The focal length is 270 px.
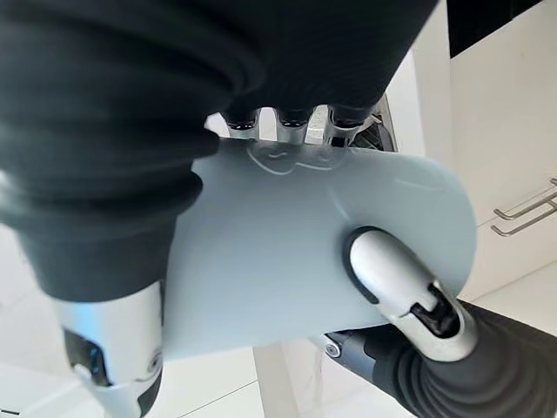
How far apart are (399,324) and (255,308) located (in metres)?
0.049

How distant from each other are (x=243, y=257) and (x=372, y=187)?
0.055m

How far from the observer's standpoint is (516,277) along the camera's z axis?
2.798ft

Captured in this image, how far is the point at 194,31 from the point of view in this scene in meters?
0.044

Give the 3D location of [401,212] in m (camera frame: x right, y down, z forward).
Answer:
(0.052, -0.004, 0.105)

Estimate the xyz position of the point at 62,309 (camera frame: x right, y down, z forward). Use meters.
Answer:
(-0.046, 0.019, 0.062)

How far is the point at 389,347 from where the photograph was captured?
143mm

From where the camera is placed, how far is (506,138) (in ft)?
1.517

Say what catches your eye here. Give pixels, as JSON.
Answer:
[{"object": "cup", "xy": [288, 261]}]

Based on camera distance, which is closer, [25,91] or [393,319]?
[25,91]

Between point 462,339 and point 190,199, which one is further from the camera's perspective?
point 462,339

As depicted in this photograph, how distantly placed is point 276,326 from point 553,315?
1.071m

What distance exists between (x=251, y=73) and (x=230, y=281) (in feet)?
0.195

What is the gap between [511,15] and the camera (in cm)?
31.5

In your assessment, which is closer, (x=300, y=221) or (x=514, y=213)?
(x=300, y=221)

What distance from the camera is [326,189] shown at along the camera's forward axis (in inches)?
3.87

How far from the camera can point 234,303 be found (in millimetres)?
90

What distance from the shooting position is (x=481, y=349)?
9.5 centimetres
